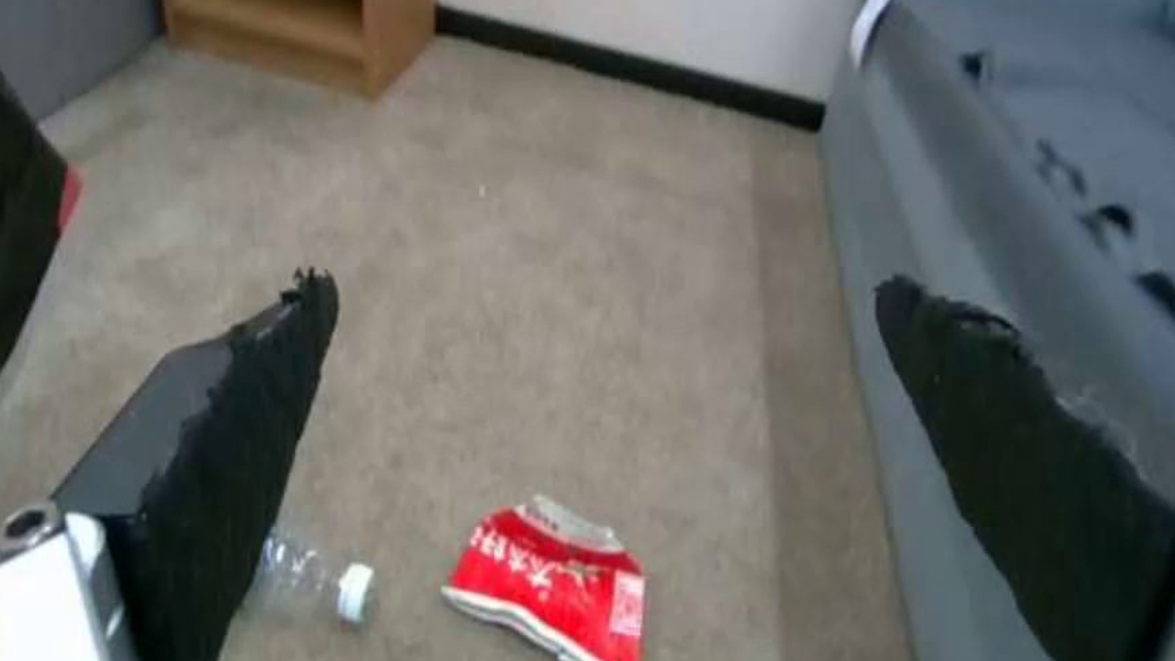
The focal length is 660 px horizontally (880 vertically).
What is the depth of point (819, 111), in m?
1.327
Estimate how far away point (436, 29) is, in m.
1.417
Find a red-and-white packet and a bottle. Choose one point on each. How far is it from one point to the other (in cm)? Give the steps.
Red-and-white packet: at (548, 574), depth: about 56.4 cm
Bottle: at (295, 579), depth: about 53.2 cm
Gap across the image: about 20.4 cm
Depth gap = 56.4 - 53.2 = 3.2 cm
Total distance = sqrt(gap across the image^2 + depth gap^2) = sqrt(20.4^2 + 3.2^2) = 20.6 cm
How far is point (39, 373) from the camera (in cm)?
65.8
